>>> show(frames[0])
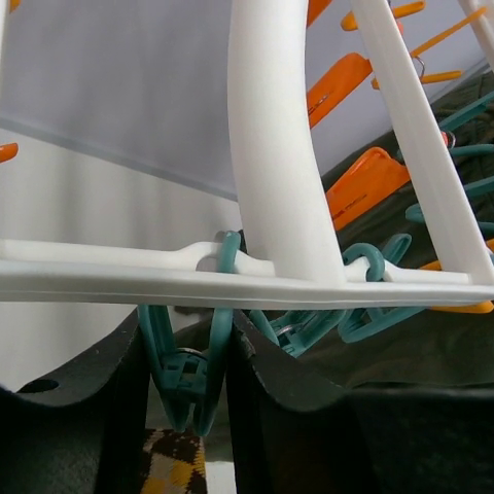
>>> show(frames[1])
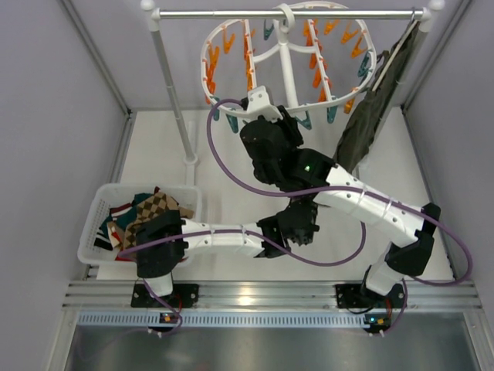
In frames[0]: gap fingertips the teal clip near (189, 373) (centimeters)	3.7
